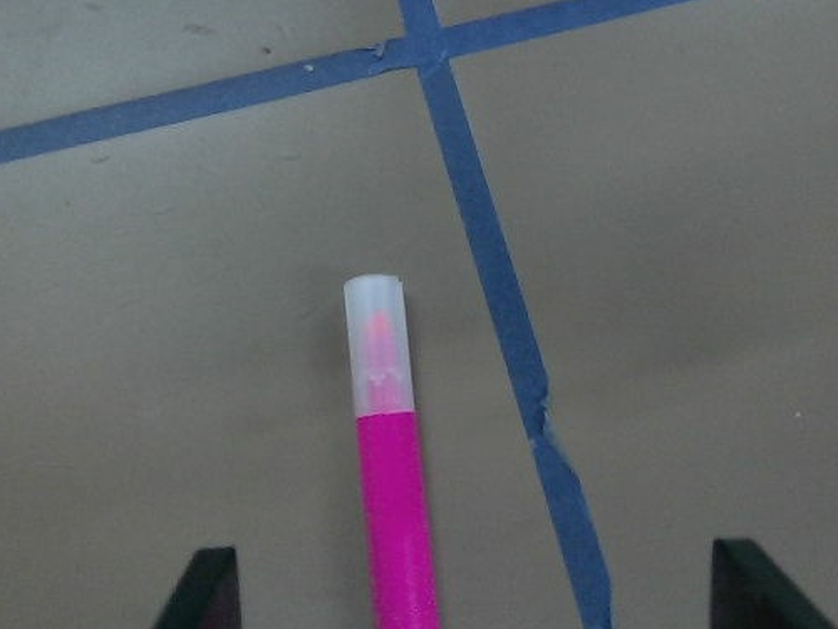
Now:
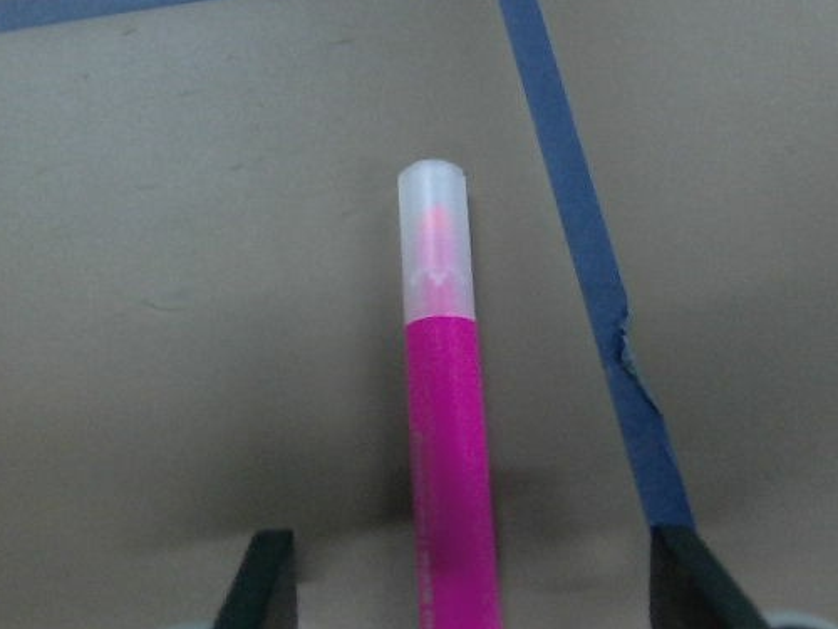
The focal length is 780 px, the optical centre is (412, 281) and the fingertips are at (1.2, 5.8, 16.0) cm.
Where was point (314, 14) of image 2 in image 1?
[265, 132]
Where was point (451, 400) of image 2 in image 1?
[396, 484]
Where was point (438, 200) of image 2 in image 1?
[378, 308]
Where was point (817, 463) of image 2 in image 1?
[714, 515]
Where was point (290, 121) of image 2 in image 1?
[249, 235]
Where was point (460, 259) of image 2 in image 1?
[399, 359]
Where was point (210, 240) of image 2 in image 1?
[183, 347]
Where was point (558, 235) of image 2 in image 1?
[487, 324]
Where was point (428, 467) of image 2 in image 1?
[378, 544]
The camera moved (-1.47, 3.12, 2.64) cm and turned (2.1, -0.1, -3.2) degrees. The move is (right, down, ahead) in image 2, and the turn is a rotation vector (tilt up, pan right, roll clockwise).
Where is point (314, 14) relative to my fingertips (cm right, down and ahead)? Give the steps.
Same point in image 1: (265, 132)
Lens distortion: small
With the camera's turn undone = (265, 132) rotated by (-2.1, 0.1, 3.2) degrees = (275, 154)
Disparity in y = 154 − 14 = 140 px
Pixels from centre = 154 − 281 = -127 px
Depth = (focal length × move down − pixels from centre × move ahead) ÷ disparity = (780 × 3.12 − (-127) × 2.64) ÷ 140 = (2433.6 − (-335.28)) ÷ 140 = 2768.88 ÷ 140 = 19.8 cm
Right of the camera = (x − centre x) × depth ÷ focal length = (314 − 412) × 19.8 ÷ 780 = -2.5 cm
Down from the camera = (y − centre y) × depth ÷ focal length = (14 − 281) × 19.8 ÷ 780 = -6.8 cm
From the fingertips = (right, down, depth) − fingertips = (-2.5, -6.8, 19.8) − (1.2, 5.8, 16.0) = (-3.7, -12.6, 3.8) cm
Is that point where the fingertips would close? no
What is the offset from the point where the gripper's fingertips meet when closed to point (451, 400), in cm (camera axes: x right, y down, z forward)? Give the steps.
Same point in image 1: (396, 484)
Lens distortion: small
With the camera's turn undone = (396, 484) rotated by (-2.1, 0.1, 3.2) degrees = (385, 514)
Disparity in y = 514 − 400 = 114 px
Pixels from centre = 514 − 281 = 233 px
Depth = (focal length × move down − pixels from centre × move ahead) ÷ disparity = (780 × 3.12 − 233 × 2.64) ÷ 114 = (2433.6 − 615.12) ÷ 114 = 1818.48 ÷ 114 = 16.0 cm
Right of the camera = (x − centre x) × depth ÷ focal length = (451 − 412) × 16.0 ÷ 780 = 0.8 cm
Down from the camera = (y − centre y) × depth ÷ focal length = (400 − 281) × 16.0 ÷ 780 = 2.4 cm
From the fingertips = (right, down, depth) − fingertips = (0.8, 2.4, 16.0) − (1.2, 5.8, 16.0) = (-0.4, -3.4, 0.0) cm
Is that point where the fingertips would close? no
